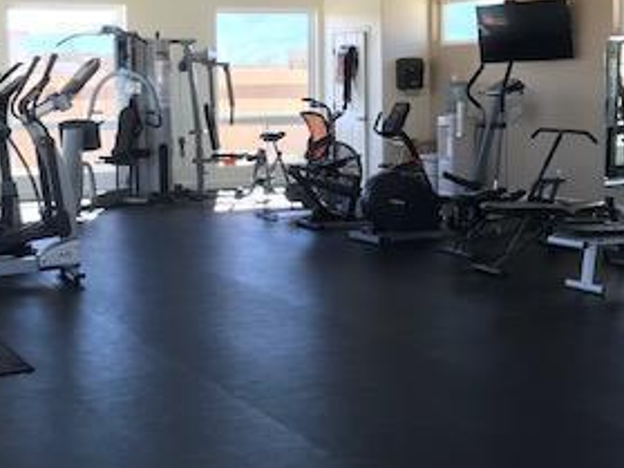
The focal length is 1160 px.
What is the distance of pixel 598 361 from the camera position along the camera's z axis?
5.09 meters

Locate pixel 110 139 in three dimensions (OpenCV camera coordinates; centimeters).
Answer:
(-226, -105, 1293)

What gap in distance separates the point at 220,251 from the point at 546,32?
4.19 metres

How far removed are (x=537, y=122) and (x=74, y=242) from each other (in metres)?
5.58

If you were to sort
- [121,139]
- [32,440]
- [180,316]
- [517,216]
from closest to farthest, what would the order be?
[32,440] → [180,316] → [517,216] → [121,139]

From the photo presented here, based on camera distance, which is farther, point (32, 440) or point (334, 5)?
point (334, 5)

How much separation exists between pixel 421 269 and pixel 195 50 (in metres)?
5.71

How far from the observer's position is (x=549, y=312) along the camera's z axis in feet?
20.2

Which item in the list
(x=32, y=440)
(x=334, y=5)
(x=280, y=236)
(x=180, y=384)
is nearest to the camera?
(x=32, y=440)

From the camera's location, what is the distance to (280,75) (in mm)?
13736

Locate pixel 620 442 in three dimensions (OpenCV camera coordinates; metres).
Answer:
(1.03, 0.69, 3.97)

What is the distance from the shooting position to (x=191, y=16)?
515 inches

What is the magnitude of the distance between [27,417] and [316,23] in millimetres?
10141

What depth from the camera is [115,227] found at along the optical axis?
9.88 m

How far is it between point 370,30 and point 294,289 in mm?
6747

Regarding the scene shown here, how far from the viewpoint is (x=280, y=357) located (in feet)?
17.1

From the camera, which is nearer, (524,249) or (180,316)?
(180,316)

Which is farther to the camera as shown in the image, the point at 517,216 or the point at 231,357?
the point at 517,216

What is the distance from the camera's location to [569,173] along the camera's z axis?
10857 millimetres

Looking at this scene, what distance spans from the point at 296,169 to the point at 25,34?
14.0 feet

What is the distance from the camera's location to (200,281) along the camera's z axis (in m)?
7.19

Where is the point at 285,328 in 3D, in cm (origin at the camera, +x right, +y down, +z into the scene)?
(-13, 47, 583)

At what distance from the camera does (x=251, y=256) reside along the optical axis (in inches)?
322
